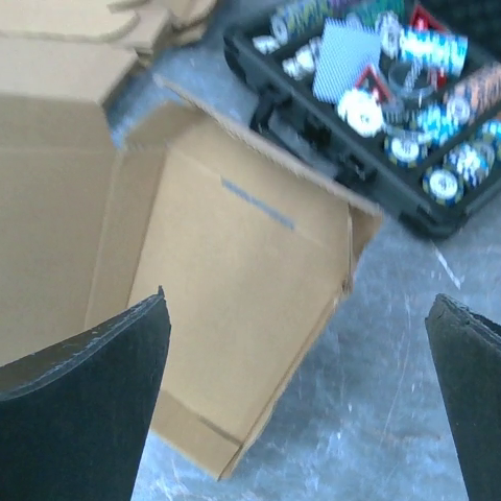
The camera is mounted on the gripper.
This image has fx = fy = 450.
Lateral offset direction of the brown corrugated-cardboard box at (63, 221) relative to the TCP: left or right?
left
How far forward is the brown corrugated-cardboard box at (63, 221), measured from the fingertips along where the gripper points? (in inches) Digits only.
3.5
